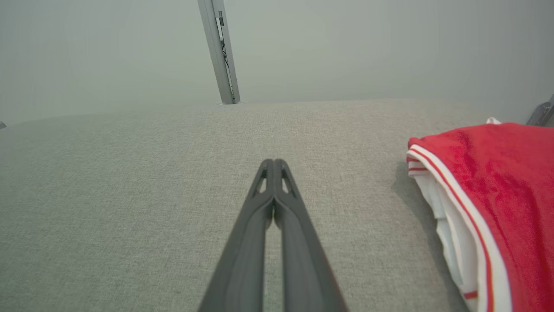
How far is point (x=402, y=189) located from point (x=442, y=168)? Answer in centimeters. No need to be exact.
~5 cm

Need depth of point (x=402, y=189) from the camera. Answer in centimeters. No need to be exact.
~21 cm

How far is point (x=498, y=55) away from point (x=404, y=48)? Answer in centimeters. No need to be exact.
~26 cm

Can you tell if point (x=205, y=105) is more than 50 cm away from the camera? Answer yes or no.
yes

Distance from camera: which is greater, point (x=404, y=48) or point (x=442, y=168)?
point (x=404, y=48)

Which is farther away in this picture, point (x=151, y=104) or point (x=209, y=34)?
point (x=151, y=104)

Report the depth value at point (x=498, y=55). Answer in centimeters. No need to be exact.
~54 cm

